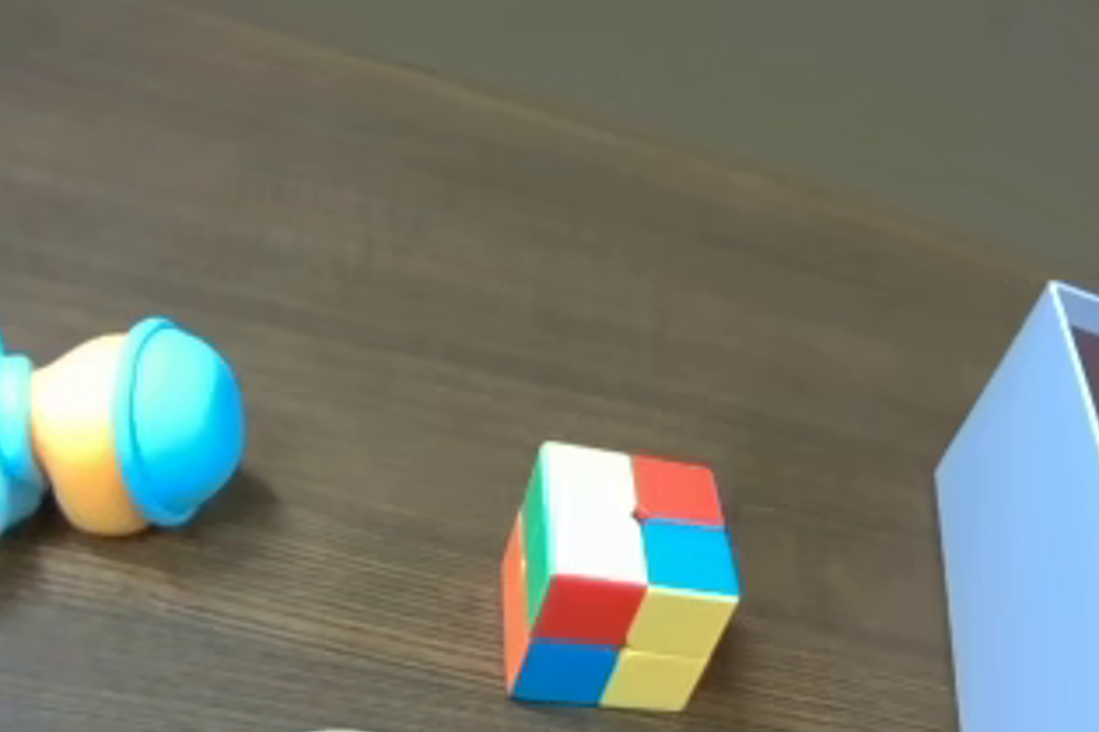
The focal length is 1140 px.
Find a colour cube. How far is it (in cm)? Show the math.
Position in the image: (617, 579)
Edges: (611, 707), (627, 455)
Span in the image = sqrt((627 - 611)^2 + (707 - 455)^2) = 253 px
Actual span ≈ 6.8 cm
Depth = focal length * actual span / span in the image = 1140 * 6.8 / 253 = 30.6 cm
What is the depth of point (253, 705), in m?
0.28
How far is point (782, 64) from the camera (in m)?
0.59
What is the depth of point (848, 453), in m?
0.44
